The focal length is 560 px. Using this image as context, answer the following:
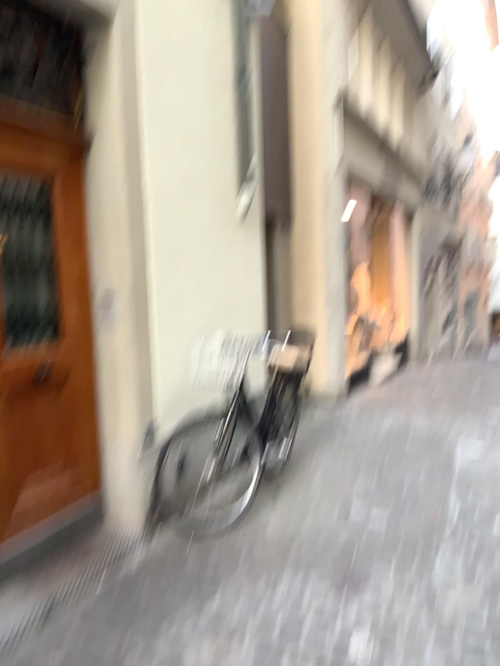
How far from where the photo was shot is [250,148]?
14.6 feet

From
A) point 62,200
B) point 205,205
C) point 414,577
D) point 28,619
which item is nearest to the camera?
point 28,619

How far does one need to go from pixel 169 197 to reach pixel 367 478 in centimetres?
244

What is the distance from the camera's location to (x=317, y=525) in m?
3.41

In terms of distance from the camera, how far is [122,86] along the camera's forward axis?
297 cm

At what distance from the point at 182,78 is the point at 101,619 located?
3.09 m

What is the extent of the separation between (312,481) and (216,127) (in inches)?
105

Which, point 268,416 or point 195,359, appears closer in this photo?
point 195,359

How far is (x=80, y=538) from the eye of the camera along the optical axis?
3.07 metres

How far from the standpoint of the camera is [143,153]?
3.10 meters

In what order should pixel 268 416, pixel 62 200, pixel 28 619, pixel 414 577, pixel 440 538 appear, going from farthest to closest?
pixel 268 416 → pixel 440 538 → pixel 62 200 → pixel 414 577 → pixel 28 619

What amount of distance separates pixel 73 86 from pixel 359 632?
3049 millimetres

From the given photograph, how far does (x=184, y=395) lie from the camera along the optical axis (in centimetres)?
361

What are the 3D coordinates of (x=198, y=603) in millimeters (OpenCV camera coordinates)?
(-246, 1262, 2578)

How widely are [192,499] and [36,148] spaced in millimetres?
2369

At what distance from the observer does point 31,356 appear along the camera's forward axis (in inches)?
111

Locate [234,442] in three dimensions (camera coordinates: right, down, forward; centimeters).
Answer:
(-13, 88, 439)

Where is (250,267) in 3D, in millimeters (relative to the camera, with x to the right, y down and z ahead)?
(-9, -521, 4594)

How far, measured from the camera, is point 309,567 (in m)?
2.91

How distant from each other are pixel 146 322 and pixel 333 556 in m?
1.65

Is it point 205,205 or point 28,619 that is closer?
point 28,619

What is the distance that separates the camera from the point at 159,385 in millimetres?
3334

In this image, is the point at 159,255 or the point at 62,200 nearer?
the point at 62,200
